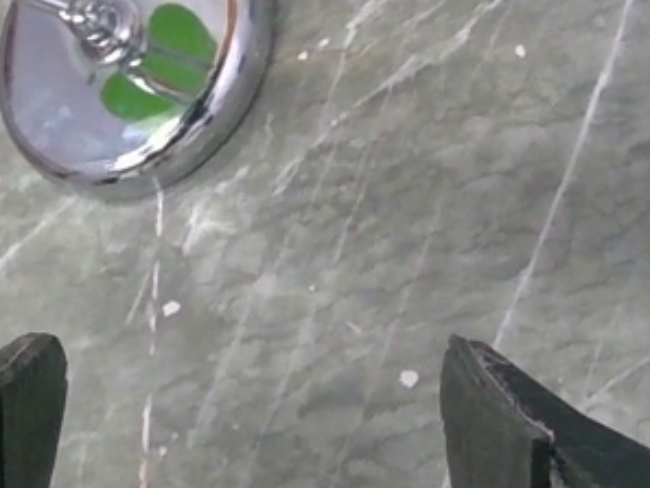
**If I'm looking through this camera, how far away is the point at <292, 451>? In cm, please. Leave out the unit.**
36.8

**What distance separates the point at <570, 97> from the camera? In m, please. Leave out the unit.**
0.353

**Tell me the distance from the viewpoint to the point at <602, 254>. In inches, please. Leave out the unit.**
13.2

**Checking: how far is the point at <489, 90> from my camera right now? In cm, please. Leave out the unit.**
36.7

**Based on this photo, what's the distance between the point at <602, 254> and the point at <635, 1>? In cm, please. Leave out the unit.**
9.5

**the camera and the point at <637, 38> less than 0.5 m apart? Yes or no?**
yes

